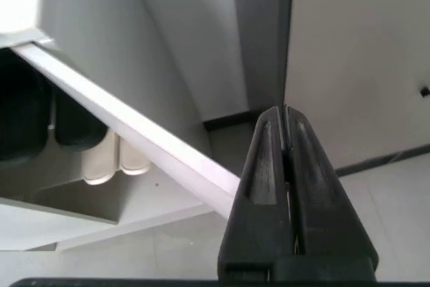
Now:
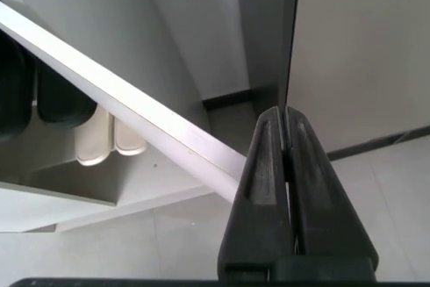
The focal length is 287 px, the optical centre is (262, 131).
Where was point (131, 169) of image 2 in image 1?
[133, 189]
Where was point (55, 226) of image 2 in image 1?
[56, 244]
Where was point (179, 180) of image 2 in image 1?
[179, 199]
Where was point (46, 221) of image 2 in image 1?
[48, 239]
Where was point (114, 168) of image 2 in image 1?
[117, 188]
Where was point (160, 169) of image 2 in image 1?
[161, 189]
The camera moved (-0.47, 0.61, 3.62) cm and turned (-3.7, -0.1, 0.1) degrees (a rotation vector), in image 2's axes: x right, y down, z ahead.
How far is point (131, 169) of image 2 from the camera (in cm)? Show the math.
In image 1: (133, 189)
Lens distortion: small
With the camera's turn undone = (133, 189) rotated by (3.7, 0.1, -0.1) degrees = (135, 170)
Shift in x = 135 - 131 = 4 px, too small to triangulate
Depth by eye: about 86.1 cm
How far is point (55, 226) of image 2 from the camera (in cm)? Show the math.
In image 1: (56, 244)
Lens distortion: small
With the camera's turn undone = (56, 244) rotated by (3.7, 0.1, -0.1) degrees = (62, 223)
Shift in x = 62 - 55 = 7 px, too small to triangulate
Depth by eye: about 93.6 cm
